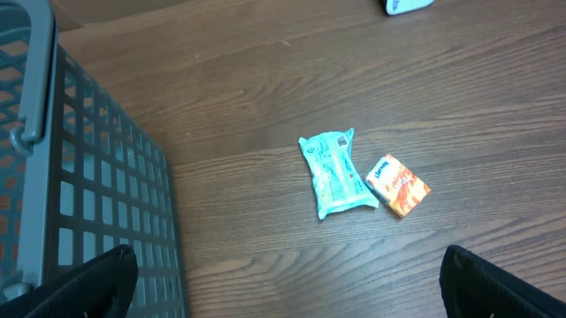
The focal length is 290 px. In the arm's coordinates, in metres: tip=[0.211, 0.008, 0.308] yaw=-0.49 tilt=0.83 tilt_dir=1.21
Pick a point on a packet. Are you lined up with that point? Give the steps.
Packet: at (342, 193)
Where the gripper would land if lowered straight down: (315, 268)
Offset right in the picture ≈ 0.040 m
Offset up in the picture ≈ 0.096 m
Picture right, in the arm's axes = (cos(yaw), sin(yaw)) = (cos(-0.49), sin(-0.49)) = (0.882, -0.471)
Picture up, in the arm's axes = (-sin(yaw), cos(yaw)) = (0.471, 0.882)
Move = offset right × picture right + offset up × picture up = 0.040 × (0.882, -0.471) + 0.096 × (0.471, 0.882) = (0.080, 0.066) m
Target = tip + move = (0.211, 0.008) + (0.080, 0.066) = (0.291, 0.074) m
Length of the move = √(0.080² + 0.066²) = 0.104 m
Lined up (within 0.02 m)? 0.104 ≥ 0.02, so no
